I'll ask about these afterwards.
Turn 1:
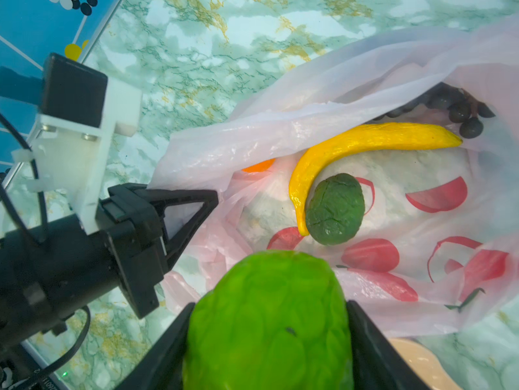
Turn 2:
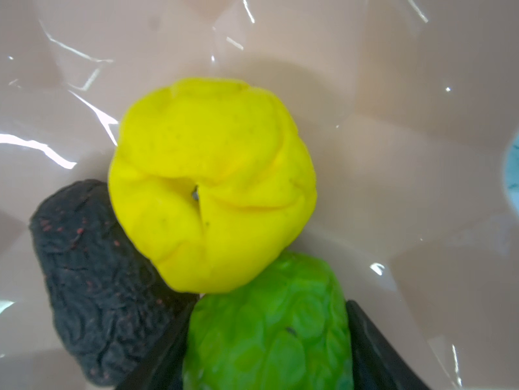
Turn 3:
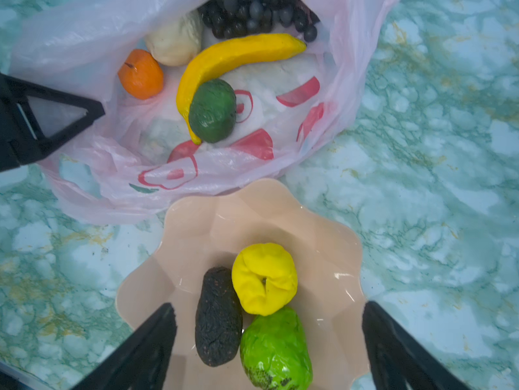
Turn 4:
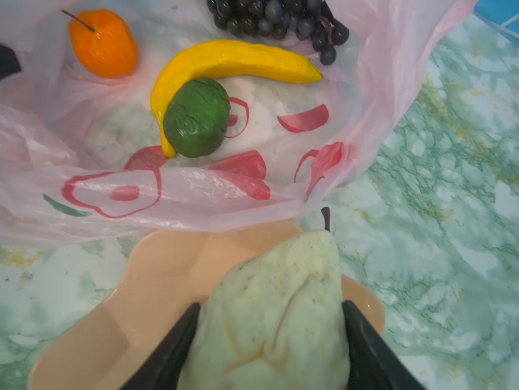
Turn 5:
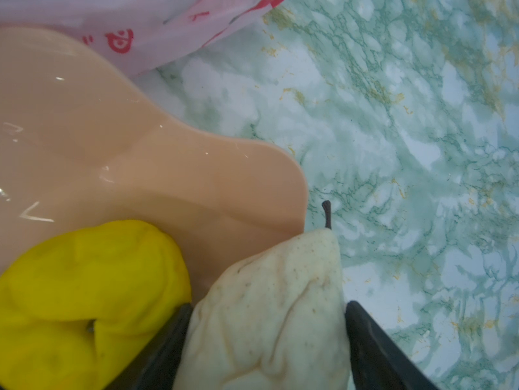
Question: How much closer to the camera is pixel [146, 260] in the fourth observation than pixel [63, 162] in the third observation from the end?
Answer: 14.6cm

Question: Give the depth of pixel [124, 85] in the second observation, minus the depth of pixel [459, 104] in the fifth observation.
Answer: -15.1cm

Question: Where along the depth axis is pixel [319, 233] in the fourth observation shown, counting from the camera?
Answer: Approx. 9.7cm

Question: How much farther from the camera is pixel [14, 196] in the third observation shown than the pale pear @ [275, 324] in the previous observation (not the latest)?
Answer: 23.2cm

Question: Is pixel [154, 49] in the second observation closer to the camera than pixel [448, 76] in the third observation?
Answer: Yes

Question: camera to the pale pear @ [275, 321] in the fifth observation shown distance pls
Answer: Approx. 7.4cm

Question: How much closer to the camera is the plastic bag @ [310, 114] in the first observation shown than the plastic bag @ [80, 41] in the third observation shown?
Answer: 5.5cm

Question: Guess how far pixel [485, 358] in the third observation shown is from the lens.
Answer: Approx. 25.1cm

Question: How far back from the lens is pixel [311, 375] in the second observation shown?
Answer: Approx. 6.6cm

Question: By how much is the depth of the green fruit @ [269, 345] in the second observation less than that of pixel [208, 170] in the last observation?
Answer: 4.3cm

